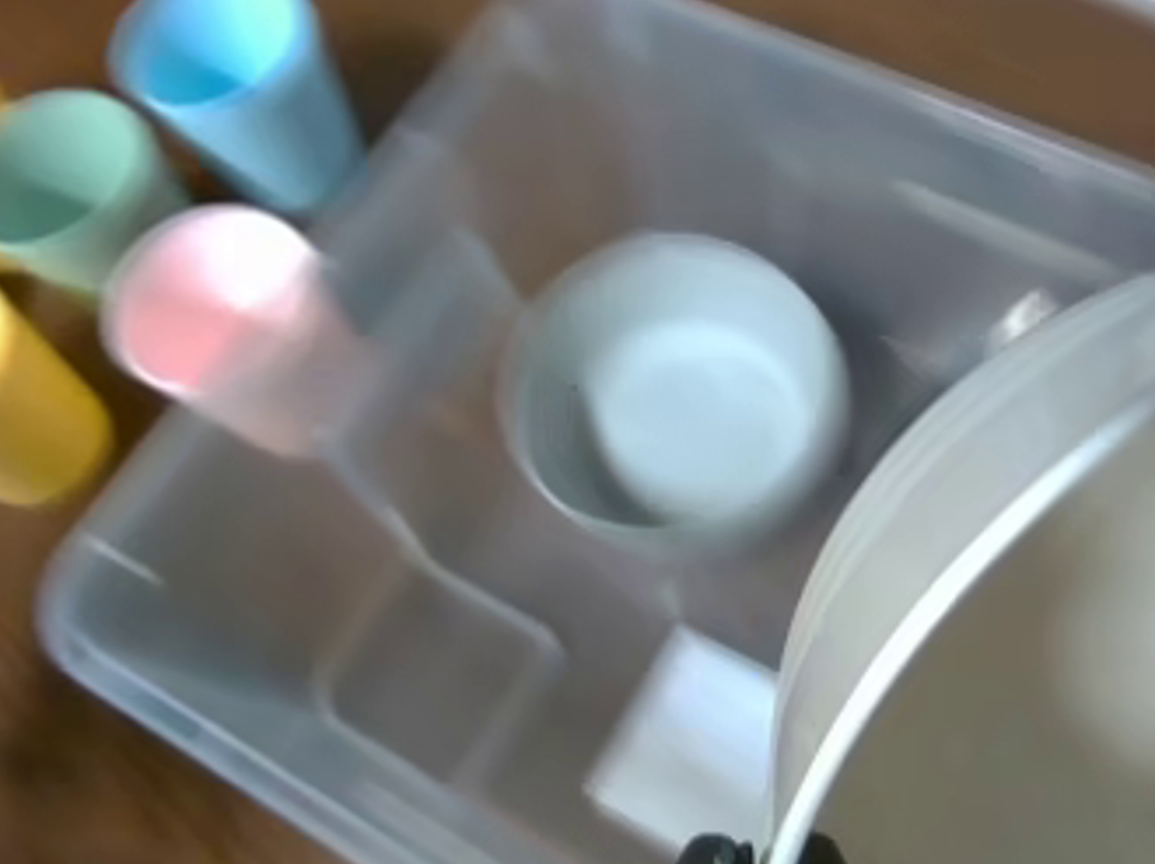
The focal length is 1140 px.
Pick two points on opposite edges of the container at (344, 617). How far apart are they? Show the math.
Real size ≈ 27.4 cm
Edge pixels: (301, 826), (920, 89)
Apparent size = √((920 - 301)² + (826 - 89)²) = 962 px
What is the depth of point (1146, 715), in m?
0.13
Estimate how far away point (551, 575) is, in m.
0.45
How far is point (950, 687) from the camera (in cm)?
11.9
